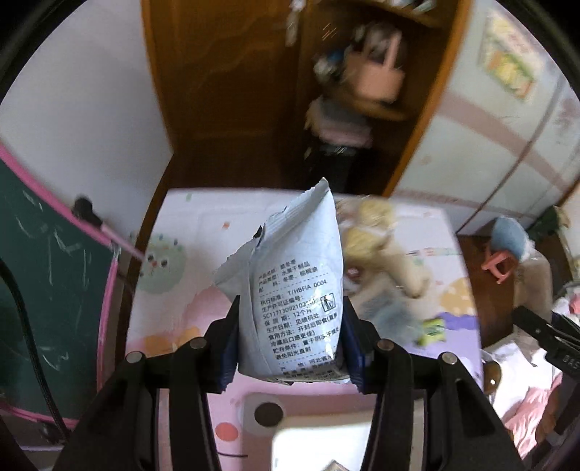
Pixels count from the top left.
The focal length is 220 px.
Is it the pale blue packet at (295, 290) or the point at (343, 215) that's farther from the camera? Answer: the point at (343, 215)
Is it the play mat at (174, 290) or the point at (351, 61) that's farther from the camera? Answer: the point at (351, 61)
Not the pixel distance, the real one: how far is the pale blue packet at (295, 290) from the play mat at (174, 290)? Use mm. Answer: about 312 mm
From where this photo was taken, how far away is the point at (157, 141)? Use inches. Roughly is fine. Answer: about 44 in
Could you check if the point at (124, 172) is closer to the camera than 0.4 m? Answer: no
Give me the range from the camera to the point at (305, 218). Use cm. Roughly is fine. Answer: about 10 cm
